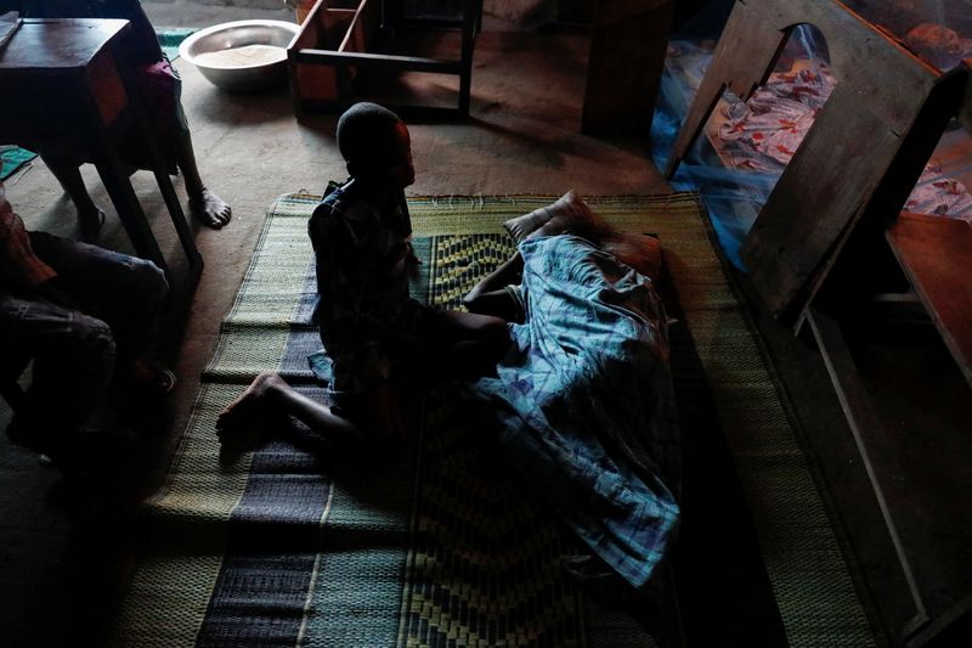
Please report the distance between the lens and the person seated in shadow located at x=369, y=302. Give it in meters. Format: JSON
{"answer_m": 1.59}
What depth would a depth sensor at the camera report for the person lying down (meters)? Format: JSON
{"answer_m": 1.55}
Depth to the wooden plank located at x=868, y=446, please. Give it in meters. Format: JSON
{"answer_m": 1.60}
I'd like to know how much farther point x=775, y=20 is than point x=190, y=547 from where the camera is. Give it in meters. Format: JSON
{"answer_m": 0.62}
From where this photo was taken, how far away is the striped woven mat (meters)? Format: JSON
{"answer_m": 1.59}
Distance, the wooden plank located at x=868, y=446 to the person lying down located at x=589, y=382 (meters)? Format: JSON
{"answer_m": 0.67}
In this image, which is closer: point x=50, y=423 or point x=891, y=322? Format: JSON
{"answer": "point x=50, y=423"}
